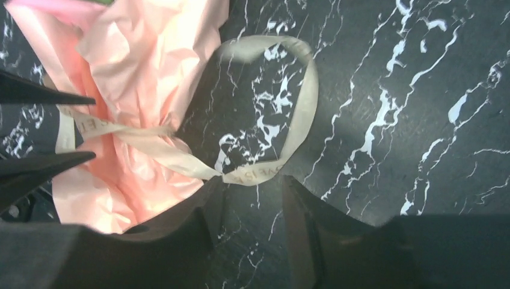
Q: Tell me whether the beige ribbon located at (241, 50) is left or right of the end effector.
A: Easy: left.
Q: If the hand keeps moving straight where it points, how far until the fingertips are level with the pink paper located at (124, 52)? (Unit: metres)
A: Around 0.133 metres forward.
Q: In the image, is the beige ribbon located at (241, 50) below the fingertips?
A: No.
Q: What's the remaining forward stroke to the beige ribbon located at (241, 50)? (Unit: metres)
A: The beige ribbon located at (241, 50): 0.186 metres.
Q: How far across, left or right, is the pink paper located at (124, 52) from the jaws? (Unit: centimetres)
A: It comes to 11.3 centimetres to the left.
